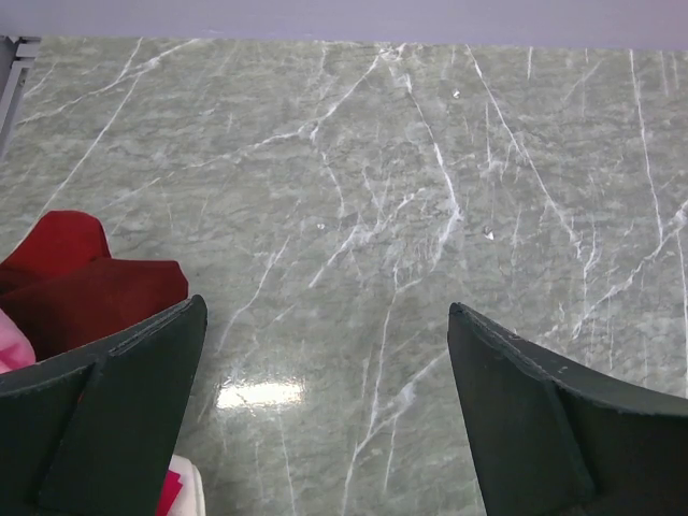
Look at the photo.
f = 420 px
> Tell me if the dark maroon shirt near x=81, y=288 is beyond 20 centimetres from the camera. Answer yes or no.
Yes.
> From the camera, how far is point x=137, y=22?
50.2 centimetres.
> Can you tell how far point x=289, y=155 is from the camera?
46.1 centimetres.
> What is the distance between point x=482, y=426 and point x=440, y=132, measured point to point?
43.3 centimetres.
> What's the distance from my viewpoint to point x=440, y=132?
49.3 centimetres.
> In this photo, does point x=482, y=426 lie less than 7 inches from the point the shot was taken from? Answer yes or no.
Yes.
